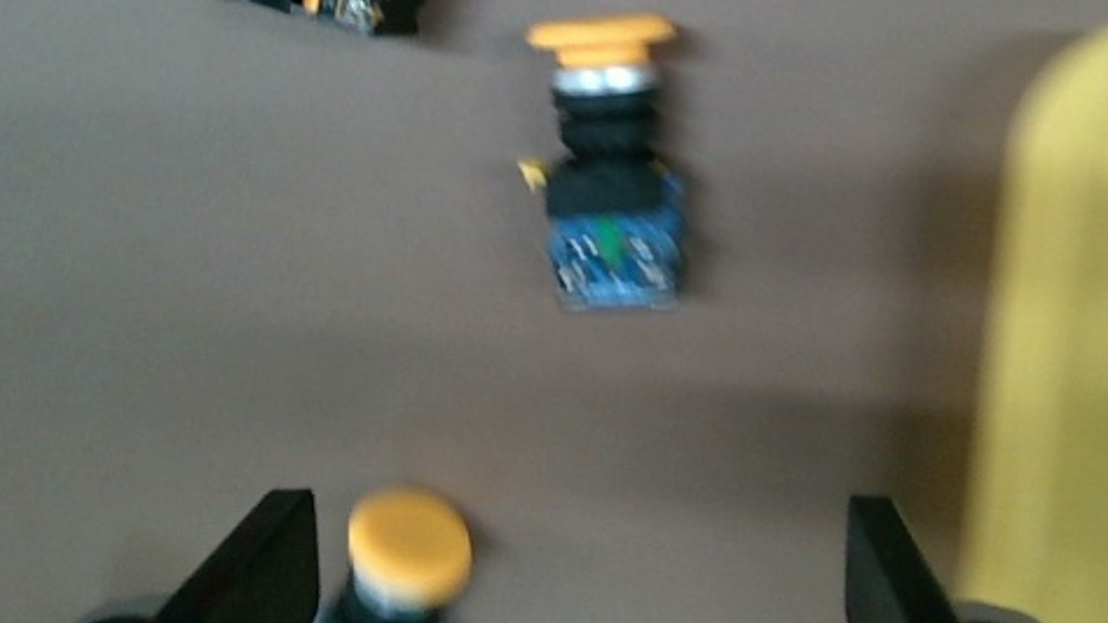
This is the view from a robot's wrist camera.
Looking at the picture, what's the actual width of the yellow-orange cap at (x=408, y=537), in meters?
0.04 meters.
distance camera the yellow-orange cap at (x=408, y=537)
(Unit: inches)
11 inches.
